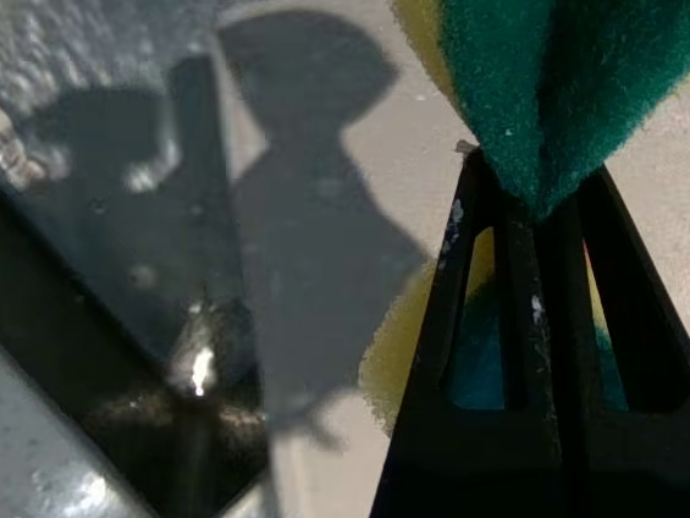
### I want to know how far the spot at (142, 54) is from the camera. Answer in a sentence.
In this image, the depth of the spot at (142, 54) is roughly 24.2 in.

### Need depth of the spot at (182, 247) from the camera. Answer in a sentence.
The spot at (182, 247) lies at roughly 23.5 in from the camera.

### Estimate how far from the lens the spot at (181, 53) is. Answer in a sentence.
The estimated depth of the spot at (181, 53) from the camera is 24.4 in.

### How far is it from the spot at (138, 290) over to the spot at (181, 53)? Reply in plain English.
Straight-line distance, the spot at (138, 290) to the spot at (181, 53): 7.1 in.

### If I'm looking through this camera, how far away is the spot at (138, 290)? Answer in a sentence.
The camera sees the spot at (138, 290) at a depth of 23.1 in.

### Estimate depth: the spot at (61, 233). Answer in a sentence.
From where the picture was taken, the spot at (61, 233) is about 23.2 in away.

